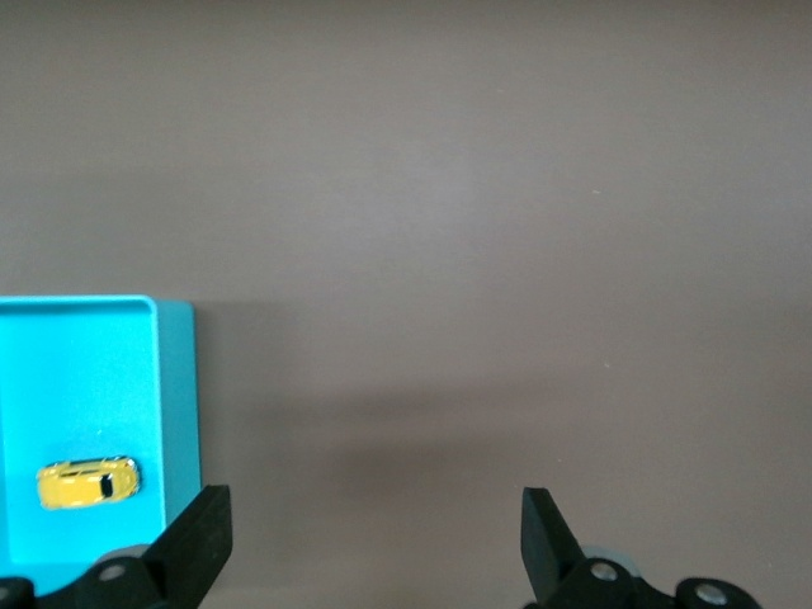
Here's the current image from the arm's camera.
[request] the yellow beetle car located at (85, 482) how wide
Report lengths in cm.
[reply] 4.9 cm.
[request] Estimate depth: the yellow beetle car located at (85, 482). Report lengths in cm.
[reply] 52.5 cm.
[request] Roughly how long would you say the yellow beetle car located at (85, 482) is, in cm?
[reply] 10.6 cm.
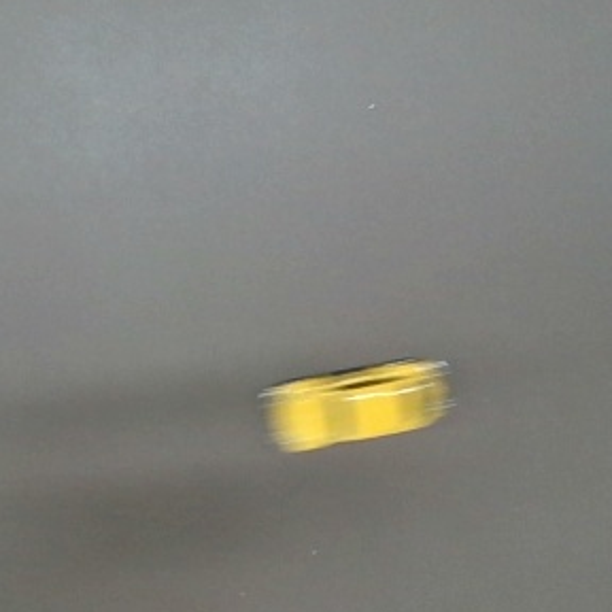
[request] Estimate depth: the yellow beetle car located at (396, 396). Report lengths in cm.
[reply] 54.7 cm.
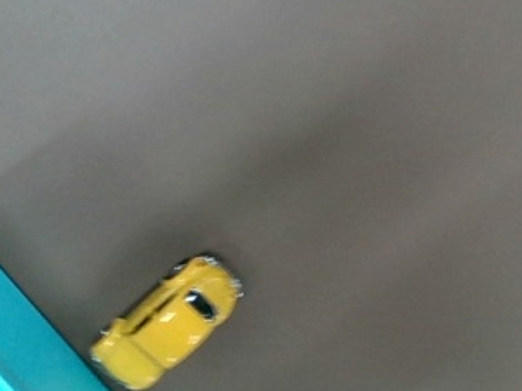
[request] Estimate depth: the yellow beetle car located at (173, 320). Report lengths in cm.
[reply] 43.2 cm.
